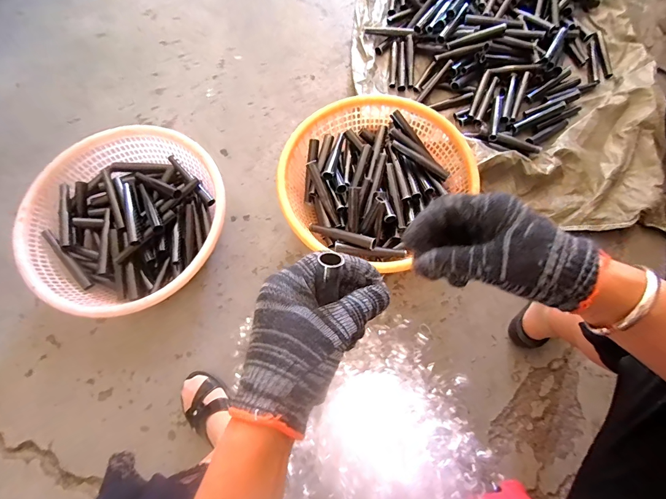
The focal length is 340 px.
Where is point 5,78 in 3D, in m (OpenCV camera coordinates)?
(-0.883, -0.460, 0.939)

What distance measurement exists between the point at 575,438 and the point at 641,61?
0.93 m

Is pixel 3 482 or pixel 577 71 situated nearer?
pixel 3 482

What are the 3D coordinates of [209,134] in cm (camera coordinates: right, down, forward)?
(-32.3, -30.1, 89.9)

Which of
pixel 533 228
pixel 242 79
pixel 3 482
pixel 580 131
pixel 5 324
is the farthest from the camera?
pixel 242 79

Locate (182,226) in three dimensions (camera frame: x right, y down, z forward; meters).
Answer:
(-0.329, -0.049, 0.757)

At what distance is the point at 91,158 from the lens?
0.77m

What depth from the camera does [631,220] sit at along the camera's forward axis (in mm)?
751

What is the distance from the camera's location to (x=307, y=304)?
23.6 centimetres

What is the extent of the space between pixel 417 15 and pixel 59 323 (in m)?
1.15

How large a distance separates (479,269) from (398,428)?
381 mm

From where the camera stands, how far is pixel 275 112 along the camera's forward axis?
90.5cm

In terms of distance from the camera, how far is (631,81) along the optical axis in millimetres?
840

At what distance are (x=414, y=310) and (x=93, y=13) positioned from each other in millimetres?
1246

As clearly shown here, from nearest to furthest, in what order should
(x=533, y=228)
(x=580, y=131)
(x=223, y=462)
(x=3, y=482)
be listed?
1. (x=223, y=462)
2. (x=533, y=228)
3. (x=3, y=482)
4. (x=580, y=131)

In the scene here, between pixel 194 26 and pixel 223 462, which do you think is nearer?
pixel 223 462

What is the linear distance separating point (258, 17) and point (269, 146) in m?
0.46

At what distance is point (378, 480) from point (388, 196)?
0.51m

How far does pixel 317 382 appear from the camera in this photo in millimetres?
218

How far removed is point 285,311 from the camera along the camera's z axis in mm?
226

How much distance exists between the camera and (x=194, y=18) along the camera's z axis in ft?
3.36

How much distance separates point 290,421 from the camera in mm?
207

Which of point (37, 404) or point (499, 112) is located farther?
point (499, 112)
